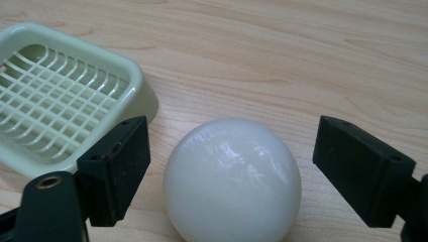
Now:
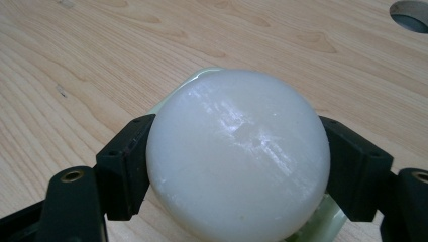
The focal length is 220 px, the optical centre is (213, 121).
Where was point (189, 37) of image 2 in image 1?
[29, 15]
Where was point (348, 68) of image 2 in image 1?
[176, 11]
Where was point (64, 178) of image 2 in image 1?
on the gripper
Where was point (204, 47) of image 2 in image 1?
[44, 21]
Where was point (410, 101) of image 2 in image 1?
[224, 25]
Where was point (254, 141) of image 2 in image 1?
moved
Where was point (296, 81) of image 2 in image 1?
[129, 30]
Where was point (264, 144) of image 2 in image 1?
moved
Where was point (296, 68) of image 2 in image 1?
[130, 20]
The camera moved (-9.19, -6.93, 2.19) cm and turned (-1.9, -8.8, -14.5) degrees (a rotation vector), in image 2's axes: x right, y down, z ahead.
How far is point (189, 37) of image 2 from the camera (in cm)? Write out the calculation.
Match in image 1: (29, 15)
Lens distortion: small
Without the rotation = (29, 15) rotated by (1.9, 8.8, 14.5) degrees = (107, -19)
Disparity in x = 107 - 189 = -82 px
Pixels from centre = 107 - 213 = -106 px
Depth = (focal length * move right - pixels from centre * move ahead) / disparity = (220 * (-9.19) - (-106) * 2.19) / (-82) = (-2021.8 - (-232.14)) / (-82) = -1789.66 / (-82) = 21.8 cm
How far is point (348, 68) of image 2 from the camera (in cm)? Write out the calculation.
Match in image 1: (176, 11)
Lens distortion: small
Without the rotation = (176, 11) rotated by (1.9, 8.8, 14.5) degrees = (239, 1)
Disparity in x = 239 - 348 = -109 px
Pixels from centre = 239 - 213 = 26 px
Depth = (focal length * move right - pixels from centre * move ahead) / disparity = (220 * (-9.19) - 26 * 2.19) / (-109) = (-2021.8 - 56.94) / (-109) = -2078.74 / (-109) = 19.1 cm
